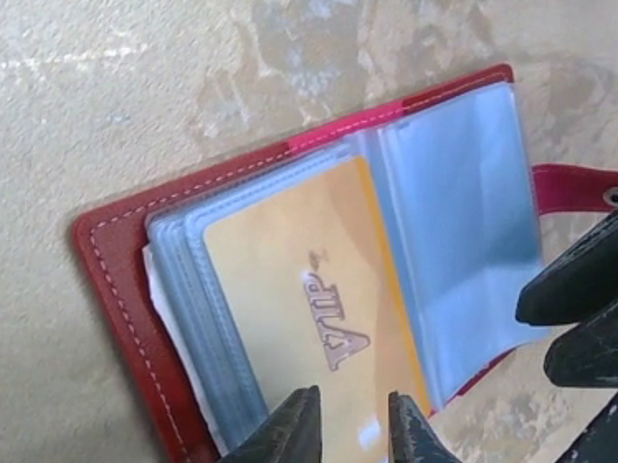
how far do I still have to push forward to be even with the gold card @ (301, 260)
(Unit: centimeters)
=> 3.4cm
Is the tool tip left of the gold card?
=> No
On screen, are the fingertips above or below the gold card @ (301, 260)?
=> Below
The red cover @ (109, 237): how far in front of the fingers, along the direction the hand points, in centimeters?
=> 1.9cm
